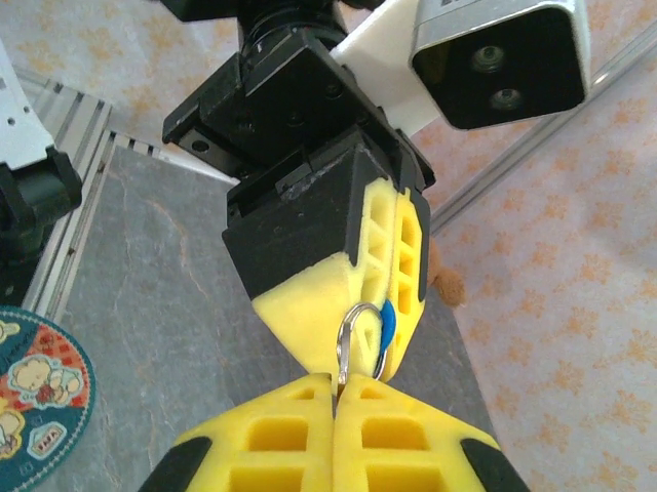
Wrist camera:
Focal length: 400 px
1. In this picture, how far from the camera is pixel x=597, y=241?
approximately 68.7 centimetres
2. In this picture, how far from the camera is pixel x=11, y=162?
approximately 34.1 centimetres
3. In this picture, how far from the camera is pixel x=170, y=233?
approximately 58.3 centimetres
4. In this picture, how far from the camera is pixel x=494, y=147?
approximately 84.1 centimetres
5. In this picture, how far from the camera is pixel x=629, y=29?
approximately 67.2 centimetres
